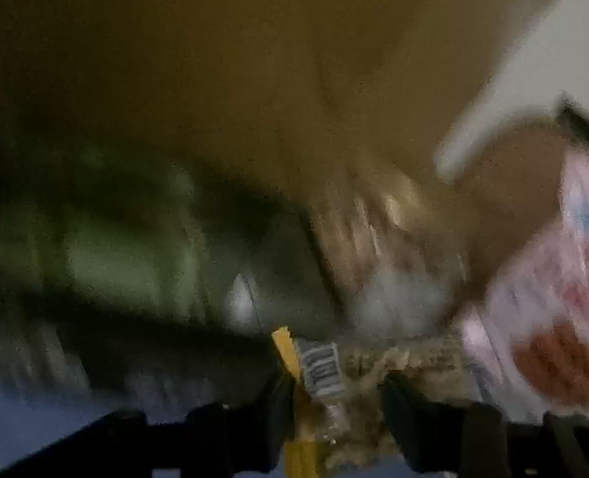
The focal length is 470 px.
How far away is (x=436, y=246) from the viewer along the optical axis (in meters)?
0.269

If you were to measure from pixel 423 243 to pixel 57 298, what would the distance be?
19.9 centimetres

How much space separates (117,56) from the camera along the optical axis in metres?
0.231

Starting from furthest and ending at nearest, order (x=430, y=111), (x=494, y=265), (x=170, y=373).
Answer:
(x=494, y=265), (x=430, y=111), (x=170, y=373)

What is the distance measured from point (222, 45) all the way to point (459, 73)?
15.8 cm

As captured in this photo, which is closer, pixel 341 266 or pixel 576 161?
pixel 341 266

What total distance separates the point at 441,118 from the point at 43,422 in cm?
31.5

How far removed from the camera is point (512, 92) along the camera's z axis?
0.308 m

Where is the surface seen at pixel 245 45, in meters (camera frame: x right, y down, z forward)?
(-0.029, -0.109, 0.246)

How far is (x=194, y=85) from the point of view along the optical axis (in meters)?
0.256

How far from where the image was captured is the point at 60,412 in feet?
0.683

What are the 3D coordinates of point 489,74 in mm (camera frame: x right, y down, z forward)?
(134, -118, 293)

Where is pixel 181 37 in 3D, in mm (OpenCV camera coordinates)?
(-64, -111, 233)

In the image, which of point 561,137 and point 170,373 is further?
point 561,137

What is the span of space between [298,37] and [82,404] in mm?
234

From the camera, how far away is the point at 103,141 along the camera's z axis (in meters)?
0.262

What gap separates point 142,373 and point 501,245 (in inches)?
12.43

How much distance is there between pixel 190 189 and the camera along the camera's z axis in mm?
295

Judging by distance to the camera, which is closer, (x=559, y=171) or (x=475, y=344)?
(x=559, y=171)

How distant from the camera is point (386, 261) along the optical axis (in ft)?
0.873

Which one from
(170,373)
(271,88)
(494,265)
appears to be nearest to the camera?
(170,373)

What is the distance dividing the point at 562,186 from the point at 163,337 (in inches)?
12.93

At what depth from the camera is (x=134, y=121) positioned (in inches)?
10.24
